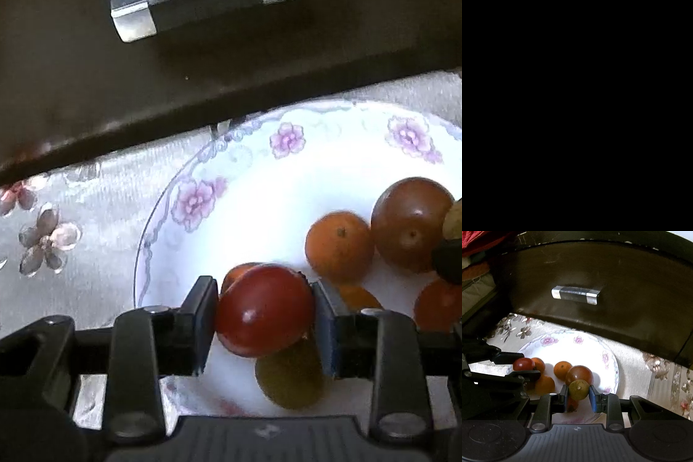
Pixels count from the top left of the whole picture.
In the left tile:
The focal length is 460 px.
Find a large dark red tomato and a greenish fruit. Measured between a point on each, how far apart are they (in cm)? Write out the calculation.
Large dark red tomato: at (411, 221), depth ≈ 17.7 cm
Greenish fruit: at (291, 377), depth ≈ 15.8 cm
Offset across the image ≈ 7.4 cm
Depth offset = 17.7 − 15.8 = 1.9 cm
Distance = √(offset across the image² + depth offset²) = √(7.4² + 1.9²) = 7.6 cm
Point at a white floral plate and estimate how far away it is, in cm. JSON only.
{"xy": [244, 180], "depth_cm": 23.4}
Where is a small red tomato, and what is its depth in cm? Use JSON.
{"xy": [448, 303], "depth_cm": 16.8}
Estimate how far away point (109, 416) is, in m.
0.06
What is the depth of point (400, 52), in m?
0.28
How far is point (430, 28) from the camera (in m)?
0.27
